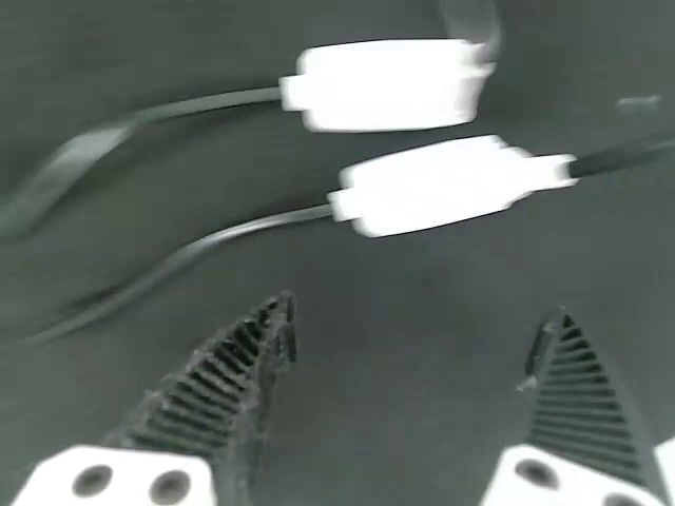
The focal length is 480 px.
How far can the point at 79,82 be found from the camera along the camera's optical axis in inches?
6.54

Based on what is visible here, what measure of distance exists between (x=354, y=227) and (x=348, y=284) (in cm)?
2.4

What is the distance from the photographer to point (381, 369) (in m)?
0.207

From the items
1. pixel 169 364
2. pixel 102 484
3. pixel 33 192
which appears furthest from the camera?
pixel 169 364

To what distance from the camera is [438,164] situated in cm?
18.2

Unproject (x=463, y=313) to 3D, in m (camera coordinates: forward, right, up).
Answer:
(0.210, 0.058, -0.029)

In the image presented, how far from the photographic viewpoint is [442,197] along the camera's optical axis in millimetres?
183

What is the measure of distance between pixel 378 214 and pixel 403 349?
0.063m

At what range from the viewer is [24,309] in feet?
0.570

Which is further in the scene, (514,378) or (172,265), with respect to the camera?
(514,378)

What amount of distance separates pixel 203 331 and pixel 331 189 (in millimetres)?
76

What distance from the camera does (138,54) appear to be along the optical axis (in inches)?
6.66

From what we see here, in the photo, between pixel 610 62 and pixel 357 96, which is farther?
pixel 610 62

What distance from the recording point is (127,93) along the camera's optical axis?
17.0cm

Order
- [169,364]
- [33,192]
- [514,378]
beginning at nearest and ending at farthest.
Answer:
[33,192], [169,364], [514,378]

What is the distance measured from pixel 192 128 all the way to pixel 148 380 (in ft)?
0.324

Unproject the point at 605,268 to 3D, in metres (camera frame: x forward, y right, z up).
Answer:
(0.218, 0.124, -0.010)

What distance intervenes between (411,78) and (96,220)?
4.94 inches

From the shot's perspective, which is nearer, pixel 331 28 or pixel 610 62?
pixel 331 28

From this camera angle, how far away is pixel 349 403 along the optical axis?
207mm

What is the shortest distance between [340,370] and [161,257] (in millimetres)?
86

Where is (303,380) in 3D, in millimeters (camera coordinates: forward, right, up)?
(201, -12, -56)

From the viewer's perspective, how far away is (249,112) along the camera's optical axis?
0.180m
